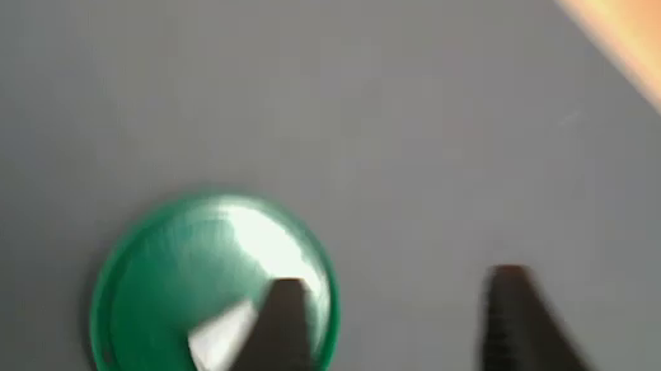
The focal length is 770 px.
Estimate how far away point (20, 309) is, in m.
0.26
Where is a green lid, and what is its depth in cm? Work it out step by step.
Position in the image: (206, 252)
Edge pixels: (90, 338), (331, 265)
Span in pixels = √((331 − 90)² + (338 − 265)²) = 252 px
True span ≈ 8.6 cm
Distance = focal length × true span ÷ span in pixels = 770 × 8.6 ÷ 252 = 26.3 cm
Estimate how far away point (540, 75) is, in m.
0.31
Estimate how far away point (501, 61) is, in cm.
30.4
